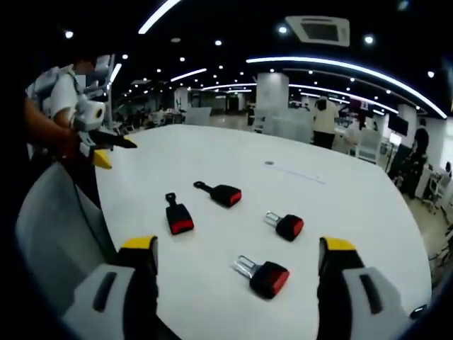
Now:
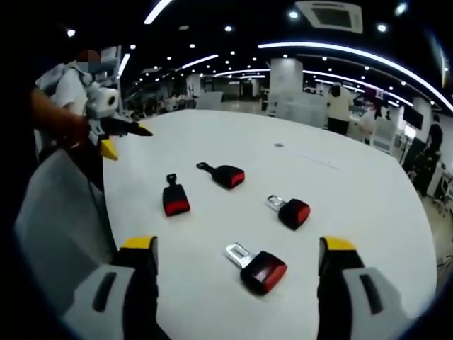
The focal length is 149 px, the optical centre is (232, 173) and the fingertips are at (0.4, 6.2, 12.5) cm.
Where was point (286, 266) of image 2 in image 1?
[288, 272]
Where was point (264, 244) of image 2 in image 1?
[266, 256]
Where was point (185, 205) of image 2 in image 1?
[189, 223]
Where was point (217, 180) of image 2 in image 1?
[216, 199]
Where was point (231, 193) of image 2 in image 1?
[230, 210]
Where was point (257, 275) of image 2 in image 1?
[264, 282]
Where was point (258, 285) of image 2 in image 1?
[266, 290]
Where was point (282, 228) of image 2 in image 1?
[280, 241]
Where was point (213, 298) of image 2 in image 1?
[227, 305]
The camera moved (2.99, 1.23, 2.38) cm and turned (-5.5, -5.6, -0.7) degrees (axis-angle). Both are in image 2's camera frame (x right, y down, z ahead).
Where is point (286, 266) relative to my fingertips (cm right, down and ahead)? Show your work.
In image 1: (288, 272)
Lens distortion: too large to triangulate
Estimated depth: about 15.4 cm
Right of the camera: about 6.9 cm
Down from the camera: about 11.9 cm
From the fingertips = (right, down, depth) - fingertips = (6.9, 11.9, 15.4) - (0.4, 6.2, 12.5) = (6.5, 5.7, 2.9) cm
Between the fingers? no
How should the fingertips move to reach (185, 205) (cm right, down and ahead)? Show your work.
In image 1: (189, 223)
Lens distortion: small
Corrected for the turn = (189, 223) rotated by (5.5, 5.6, 0.7) degrees = (205, 206)
Shift in x = 205 - 185 = 20 px
Pixels from centre = 205 - 232 = -27 px
Depth = (focal length * move right - pixels from centre * move ahead) / shift = (149 * 2.99 - (-27) * 2.38) / 20 = (445.51 - (-64.26)) / 20 = 509.77 / 20 = 25.5 cm
Right of the camera: about -8.5 cm
Down from the camera: about 5.7 cm
From the fingertips = (right, down, depth) - fingertips = (-8.5, 5.7, 25.5) - (0.4, 6.2, 12.5) = (-8.9, -0.5, 13.0) cm
Between the fingers? no
